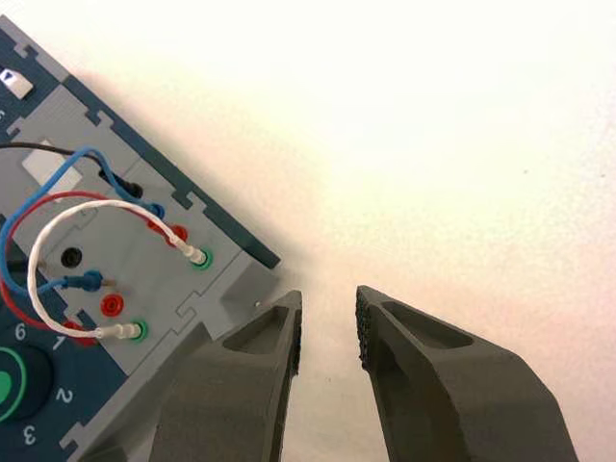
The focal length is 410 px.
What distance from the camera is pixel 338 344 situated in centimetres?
29.8

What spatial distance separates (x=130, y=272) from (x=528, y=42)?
352mm

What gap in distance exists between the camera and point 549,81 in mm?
324

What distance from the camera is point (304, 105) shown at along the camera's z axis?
0.354 m

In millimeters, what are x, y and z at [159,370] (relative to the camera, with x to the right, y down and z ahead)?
(-84, 78, 229)

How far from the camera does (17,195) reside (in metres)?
0.275

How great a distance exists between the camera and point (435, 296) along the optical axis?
0.295m

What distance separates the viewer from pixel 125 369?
0.754 feet

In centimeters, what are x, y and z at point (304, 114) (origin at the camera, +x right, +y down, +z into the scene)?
(-0.3, -10.1, 35.2)

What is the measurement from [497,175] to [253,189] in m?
0.192

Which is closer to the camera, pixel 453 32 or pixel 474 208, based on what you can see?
pixel 474 208

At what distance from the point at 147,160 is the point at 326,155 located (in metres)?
0.141

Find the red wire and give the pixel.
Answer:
(11, 306)

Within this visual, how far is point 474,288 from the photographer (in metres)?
0.292

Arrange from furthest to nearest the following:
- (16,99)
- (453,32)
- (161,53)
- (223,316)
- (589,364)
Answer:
(161,53) > (453,32) > (16,99) > (589,364) > (223,316)

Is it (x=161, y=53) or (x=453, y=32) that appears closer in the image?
(x=453, y=32)

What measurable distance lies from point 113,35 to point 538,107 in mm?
401

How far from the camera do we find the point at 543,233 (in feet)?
0.967
